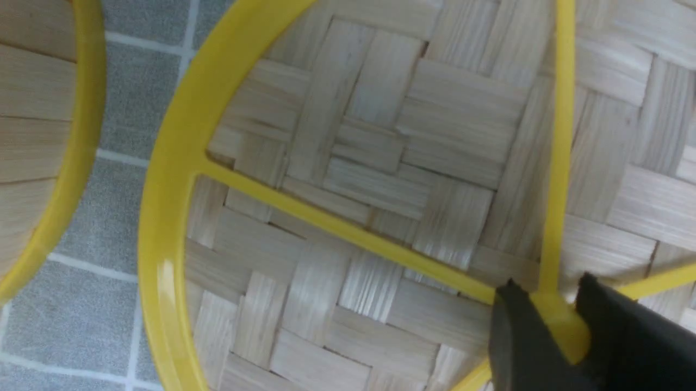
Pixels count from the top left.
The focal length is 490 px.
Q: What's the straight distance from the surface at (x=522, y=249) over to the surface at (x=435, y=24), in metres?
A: 0.065 m
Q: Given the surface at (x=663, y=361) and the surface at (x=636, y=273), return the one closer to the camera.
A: The surface at (x=663, y=361)
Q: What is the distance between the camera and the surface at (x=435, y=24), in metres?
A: 0.128 m
